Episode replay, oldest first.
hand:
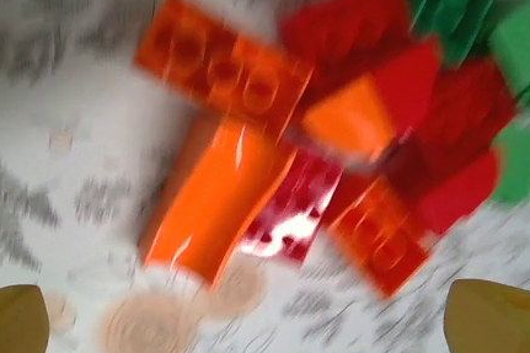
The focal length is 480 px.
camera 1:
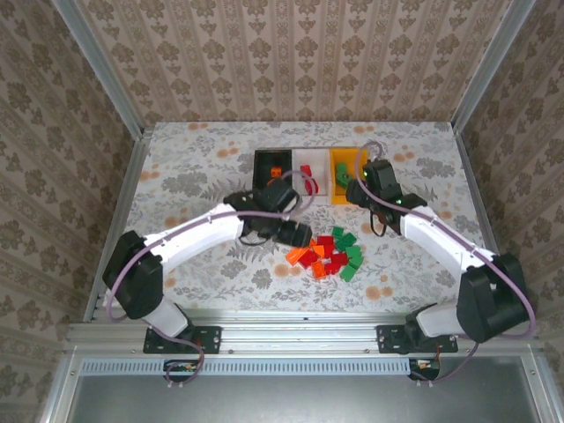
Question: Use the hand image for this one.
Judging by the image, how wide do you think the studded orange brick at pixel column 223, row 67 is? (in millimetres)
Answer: About 30 mm across.

